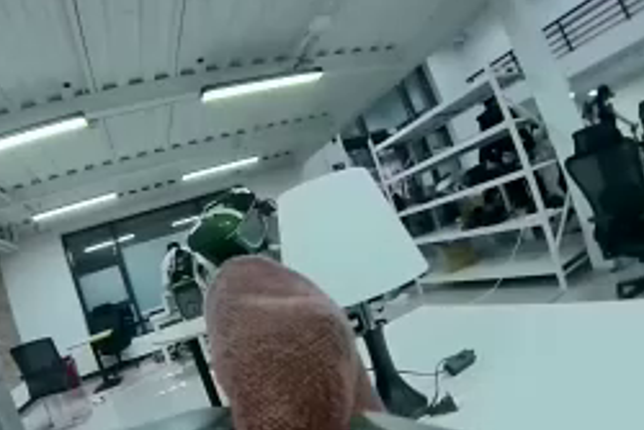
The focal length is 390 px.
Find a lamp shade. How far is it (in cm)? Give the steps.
Pixel: (343, 233)
Opposite edges: (314, 180), (373, 298)
Size in pixels = √((373 − 314)² + (298 − 180)²) = 132 px
Actual size ≈ 18.3 cm
Distance from the camera = focal length × actual size ÷ size in pixels = 390 × 18.3 ÷ 132 = 54.1 cm
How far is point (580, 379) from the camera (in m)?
0.450
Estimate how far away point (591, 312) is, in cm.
60.8
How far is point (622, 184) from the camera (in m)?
2.043
